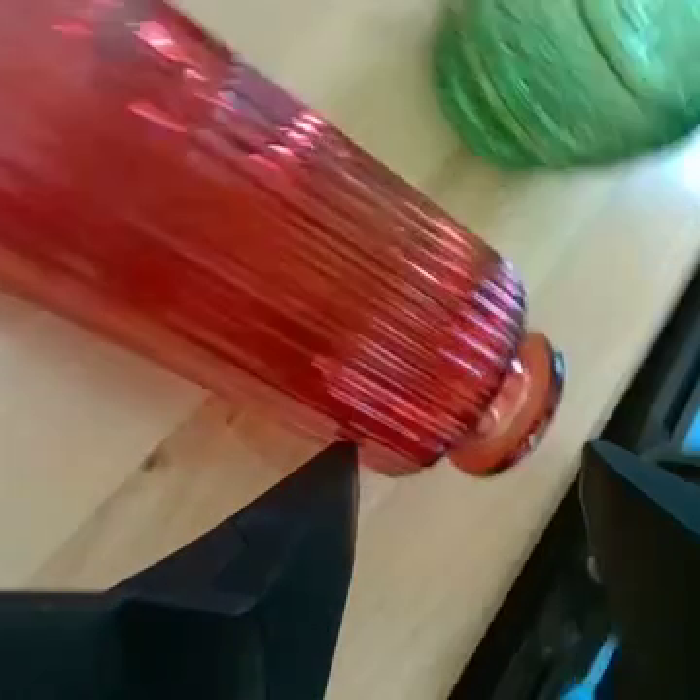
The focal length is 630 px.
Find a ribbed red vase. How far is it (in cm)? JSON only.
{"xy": [57, 137], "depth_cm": 8.6}
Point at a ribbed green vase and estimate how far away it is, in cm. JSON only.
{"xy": [580, 80], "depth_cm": 13.5}
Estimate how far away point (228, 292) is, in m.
0.096
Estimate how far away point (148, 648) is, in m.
0.037
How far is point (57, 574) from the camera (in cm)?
11.6
